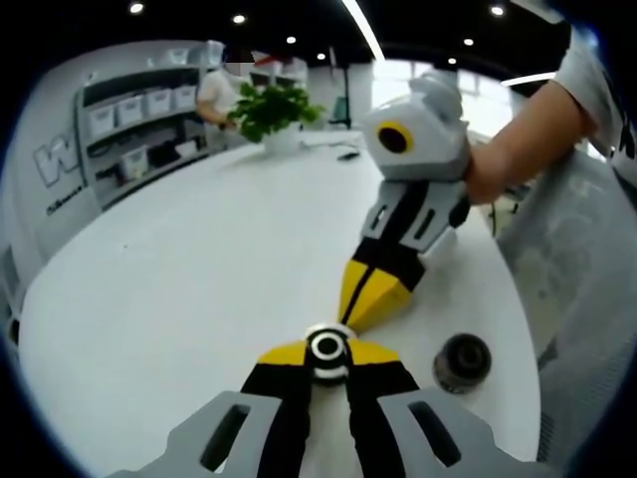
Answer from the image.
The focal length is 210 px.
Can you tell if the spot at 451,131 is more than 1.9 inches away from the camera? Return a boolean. true
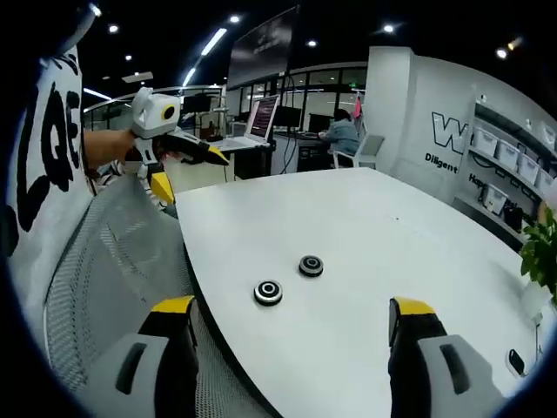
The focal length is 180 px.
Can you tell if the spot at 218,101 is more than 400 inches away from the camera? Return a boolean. false
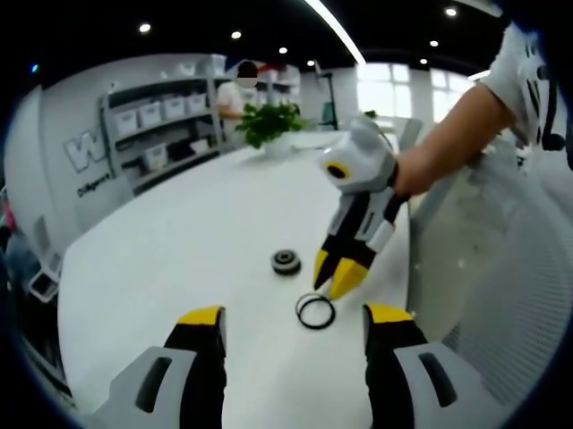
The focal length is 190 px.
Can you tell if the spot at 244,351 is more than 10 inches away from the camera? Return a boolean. false
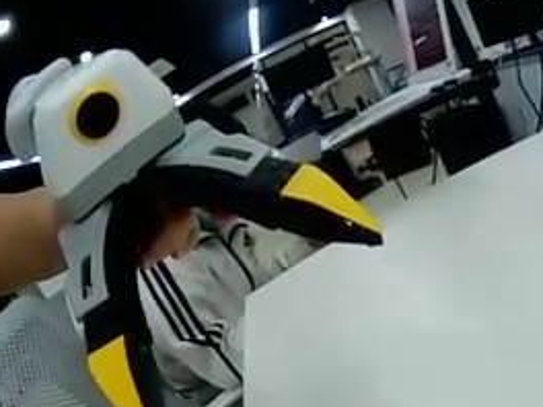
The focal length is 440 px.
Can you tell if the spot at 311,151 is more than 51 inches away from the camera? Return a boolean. true
